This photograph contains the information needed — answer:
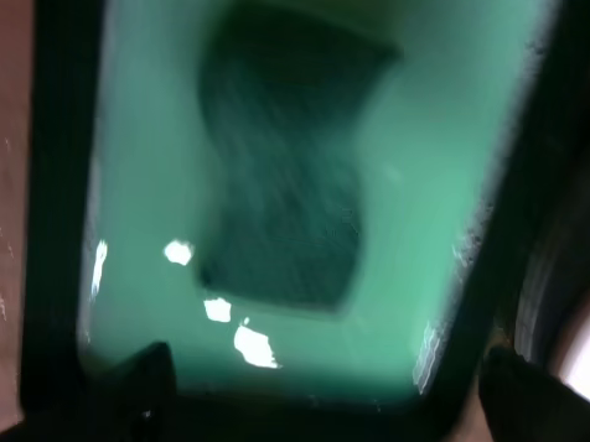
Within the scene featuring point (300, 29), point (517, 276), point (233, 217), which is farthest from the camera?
point (517, 276)

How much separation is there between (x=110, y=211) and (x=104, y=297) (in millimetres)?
41

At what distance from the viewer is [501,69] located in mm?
168

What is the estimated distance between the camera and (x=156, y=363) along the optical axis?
90 millimetres

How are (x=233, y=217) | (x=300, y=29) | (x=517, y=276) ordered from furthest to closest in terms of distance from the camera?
(x=517, y=276) → (x=233, y=217) → (x=300, y=29)

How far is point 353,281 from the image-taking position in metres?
0.19

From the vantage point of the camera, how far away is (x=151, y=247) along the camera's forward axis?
18.1 centimetres

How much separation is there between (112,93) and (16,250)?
83mm

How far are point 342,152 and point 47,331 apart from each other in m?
0.15

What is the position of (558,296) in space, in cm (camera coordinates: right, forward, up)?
(14.4, 20.8, -4.1)

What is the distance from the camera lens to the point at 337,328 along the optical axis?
0.658 ft

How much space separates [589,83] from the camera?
17.5cm

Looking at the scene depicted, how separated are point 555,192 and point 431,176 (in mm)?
67

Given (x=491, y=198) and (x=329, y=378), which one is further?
(x=329, y=378)

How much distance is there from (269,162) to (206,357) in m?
0.10

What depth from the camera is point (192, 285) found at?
0.616 feet

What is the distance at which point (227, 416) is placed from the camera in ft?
0.67

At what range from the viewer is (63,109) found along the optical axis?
0.529ft

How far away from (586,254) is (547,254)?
0.03 m

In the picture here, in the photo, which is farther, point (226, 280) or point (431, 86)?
point (226, 280)

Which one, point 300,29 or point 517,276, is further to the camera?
point 517,276

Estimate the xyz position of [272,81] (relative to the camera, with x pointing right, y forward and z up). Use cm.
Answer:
(-0.9, 16.4, 5.7)

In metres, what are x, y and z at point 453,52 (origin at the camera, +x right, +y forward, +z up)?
(0.067, 0.164, 0.071)
